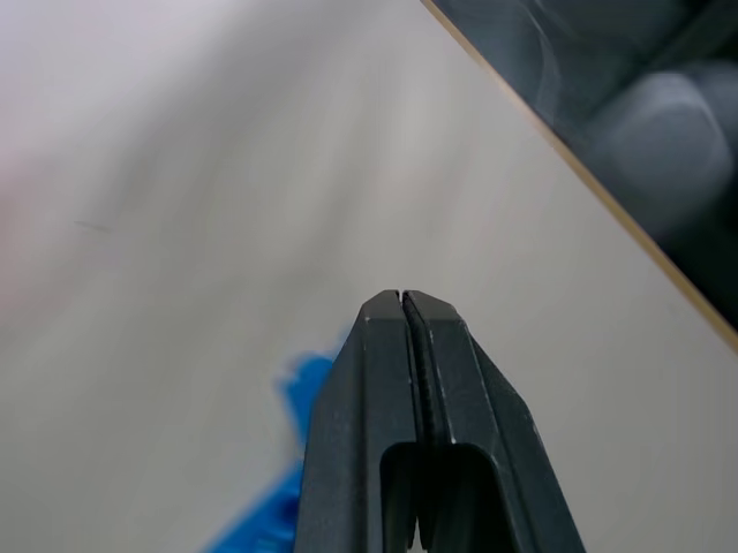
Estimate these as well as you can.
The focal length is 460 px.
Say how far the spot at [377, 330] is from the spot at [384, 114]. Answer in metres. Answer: ~0.138 metres.
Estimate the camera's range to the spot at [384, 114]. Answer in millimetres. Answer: ~188 millimetres.
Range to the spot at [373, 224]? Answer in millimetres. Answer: ~159 millimetres.
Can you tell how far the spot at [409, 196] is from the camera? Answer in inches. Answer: ~6.4 inches.
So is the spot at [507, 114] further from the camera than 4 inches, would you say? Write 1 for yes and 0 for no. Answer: 1
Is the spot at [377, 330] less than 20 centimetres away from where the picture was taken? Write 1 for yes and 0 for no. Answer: 1
